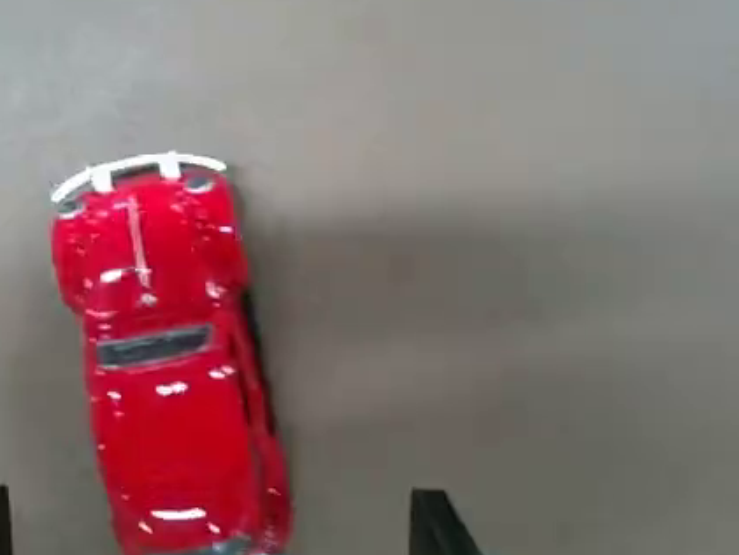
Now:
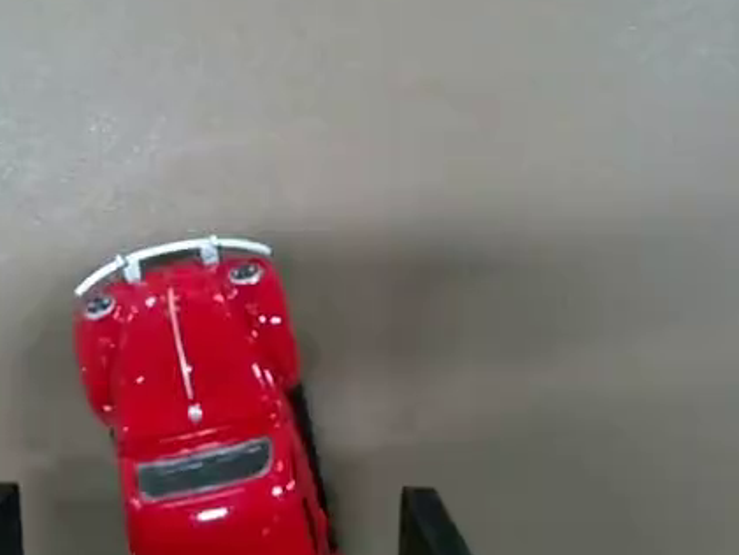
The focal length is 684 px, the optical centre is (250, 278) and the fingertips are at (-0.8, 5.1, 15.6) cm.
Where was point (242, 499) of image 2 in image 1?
[185, 373]
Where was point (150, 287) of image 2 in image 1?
[116, 194]
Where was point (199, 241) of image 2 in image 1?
[160, 156]
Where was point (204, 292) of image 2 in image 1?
[163, 200]
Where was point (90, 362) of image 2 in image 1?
[62, 257]
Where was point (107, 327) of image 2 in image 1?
[78, 226]
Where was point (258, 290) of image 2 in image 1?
[210, 199]
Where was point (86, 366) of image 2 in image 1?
[59, 261]
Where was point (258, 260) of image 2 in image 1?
[213, 175]
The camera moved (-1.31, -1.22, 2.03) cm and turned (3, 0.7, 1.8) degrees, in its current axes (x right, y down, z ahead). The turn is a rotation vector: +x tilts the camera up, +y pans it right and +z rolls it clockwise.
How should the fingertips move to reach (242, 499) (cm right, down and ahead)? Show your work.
Match in image 1: (185, 373)
Lens distortion: small
With the camera's turn undone = (185, 373) rotated by (-3, -0.7, -1.8) degrees = (180, 412)
Disparity in y = 412 - 499 = -87 px
Pixels from centre = 412 - 278 = 134 px
Depth = (focal length * move down - pixels from centre * move ahead) / disparity = (684 * (-1.22) - 134 * 2.03) / (-87) = (-834.48 - 272.02) / (-87) = -1106.5 / (-87) = 12.7 cm
Right of the camera = (x - centre x) * depth / focal length = (242 - 250) * 12.7 / 684 = -0.1 cm
Down from the camera = (y - centre y) * depth / focal length = (499 - 278) * 12.7 / 684 = 4.1 cm
From the fingertips = (right, down, depth) - fingertips = (-0.1, 4.1, 12.7) - (-0.8, 5.1, 15.6) = (0.7, -1.0, -2.9) cm
Between the fingers? maybe
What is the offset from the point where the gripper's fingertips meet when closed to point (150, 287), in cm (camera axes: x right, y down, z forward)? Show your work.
Match in image 1: (116, 194)
Lens distortion: small
With the camera's turn undone = (116, 194) rotated by (-3, -0.7, -1.8) degrees = (106, 234)
Disparity in y = 234 - 287 = -53 px
Pixels from centre = 234 - 278 = -44 px
Depth = (focal length * move down - pixels from centre * move ahead) / disparity = (684 * (-1.22) - (-44) * 2.03) / (-53) = (-834.48 - (-89.32)) / (-53) = -745.16 / (-53) = 14.1 cm
Right of the camera = (x - centre x) * depth / focal length = (150 - 250) * 14.1 / 684 = -2.1 cm
Down from the camera = (y - centre y) * depth / focal length = (287 - 278) * 14.1 / 684 = 0.2 cm
From the fingertips = (right, down, depth) - fingertips = (-2.1, 0.2, 14.1) - (-0.8, 5.1, 15.6) = (-1.3, -4.9, -1.5) cm
Between the fingers? no
